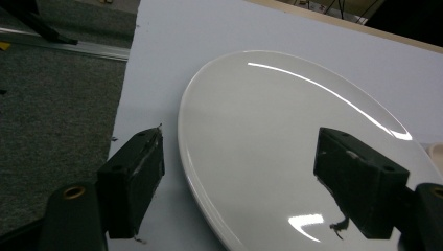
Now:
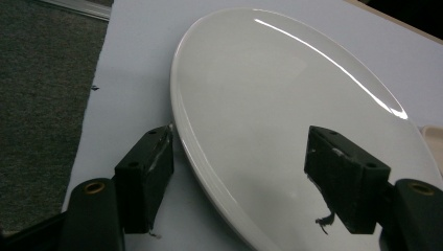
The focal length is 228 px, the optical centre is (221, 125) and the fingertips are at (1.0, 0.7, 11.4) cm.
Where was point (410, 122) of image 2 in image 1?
[414, 143]
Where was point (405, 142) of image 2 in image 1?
[410, 164]
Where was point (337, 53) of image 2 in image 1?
[333, 81]
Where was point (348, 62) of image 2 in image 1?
[343, 88]
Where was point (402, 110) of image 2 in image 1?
[406, 131]
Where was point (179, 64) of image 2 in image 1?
[187, 101]
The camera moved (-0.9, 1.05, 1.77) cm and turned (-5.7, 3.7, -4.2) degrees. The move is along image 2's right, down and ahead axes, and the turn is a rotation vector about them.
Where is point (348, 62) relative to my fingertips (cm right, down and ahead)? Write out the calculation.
Match in image 1: (343, 88)
Lens distortion: small
Without the rotation = (343, 88) rotated by (5.7, -3.7, 4.2) degrees = (330, 74)
Parallax in x = 330 − 348 = -18 px
Pixels from centre = 330 − 221 = 109 px
Depth = (focal length × move right − pixels from centre × move ahead) / parallax = (228 × (-0.9) − 109 × 1.77) / (-18) = (-205.2 − 192.93) / (-18) = -398.13 / (-18) = 22.1 cm
Right of the camera = (x − centre x) × depth / focal length = (348 − 221) × 22.1 / 228 = 12.3 cm
Down from the camera = (y − centre y) × depth / focal length = (62 − 125) × 22.1 / 228 = -6.1 cm
Offset = (right, down, depth) − fingertips = (12.3, -6.1, 22.1) − (1.0, 0.7, 11.4) = (11.3, -6.8, 10.7) cm
Between the fingers? no
